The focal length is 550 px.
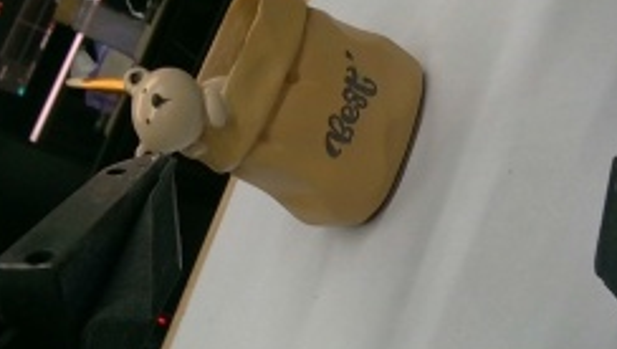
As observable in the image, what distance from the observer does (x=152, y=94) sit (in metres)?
0.179

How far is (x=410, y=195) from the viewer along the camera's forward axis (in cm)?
20.5

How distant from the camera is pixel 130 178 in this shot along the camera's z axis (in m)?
0.092

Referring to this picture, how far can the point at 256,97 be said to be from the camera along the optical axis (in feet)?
0.622

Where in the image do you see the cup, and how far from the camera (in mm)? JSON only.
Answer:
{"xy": [332, 110], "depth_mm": 199}

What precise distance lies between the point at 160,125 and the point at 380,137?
7.9cm

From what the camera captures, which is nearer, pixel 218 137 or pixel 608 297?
pixel 608 297

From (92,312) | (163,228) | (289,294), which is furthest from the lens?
(289,294)

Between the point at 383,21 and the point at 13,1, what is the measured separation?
4.702ft

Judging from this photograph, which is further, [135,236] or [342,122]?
[342,122]

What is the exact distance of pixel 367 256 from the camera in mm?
218

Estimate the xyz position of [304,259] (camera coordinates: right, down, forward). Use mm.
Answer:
(-1, 41, 269)

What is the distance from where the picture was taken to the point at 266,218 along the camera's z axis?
33.5 cm

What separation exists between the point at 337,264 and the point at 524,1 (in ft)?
0.421

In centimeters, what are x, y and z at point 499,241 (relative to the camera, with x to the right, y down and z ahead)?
(5.5, 1.9, 15.7)

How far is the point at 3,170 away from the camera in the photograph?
151.6 cm

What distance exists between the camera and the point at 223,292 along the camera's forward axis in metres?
0.356
